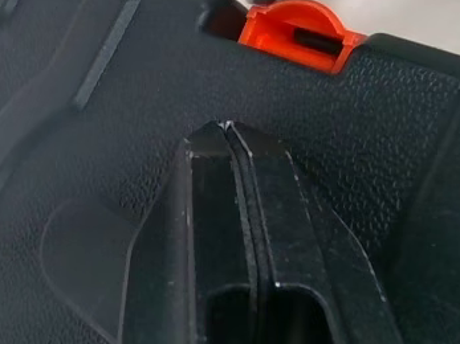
**How wide must the gripper open to fit around the orange latch?**
0.5 inches

**Tell me how far into the scene the orange latch sits, measured from the camera.**
4.8 inches

